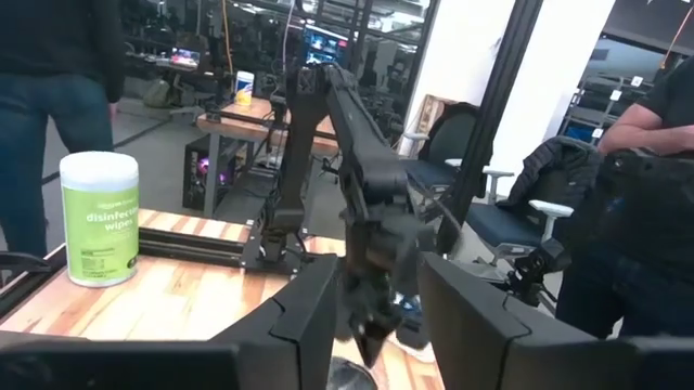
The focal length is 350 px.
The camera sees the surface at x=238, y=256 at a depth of 75 centimetres.
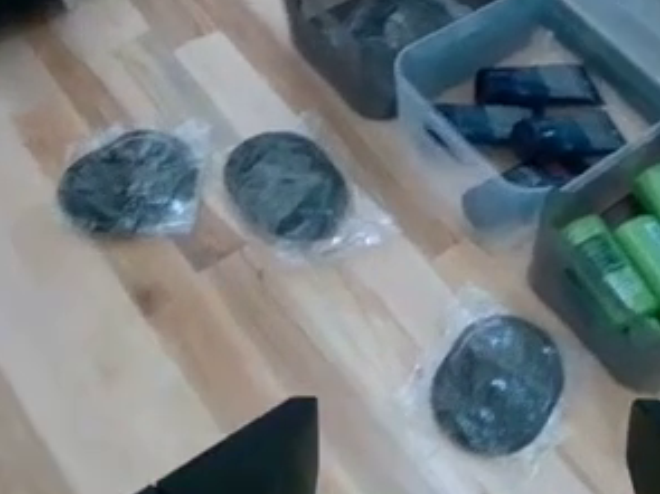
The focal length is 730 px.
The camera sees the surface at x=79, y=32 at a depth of 62 centimetres.
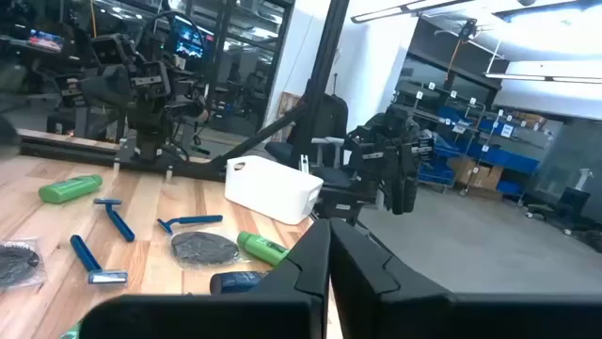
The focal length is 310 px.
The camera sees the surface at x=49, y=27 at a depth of 331 centimetres.
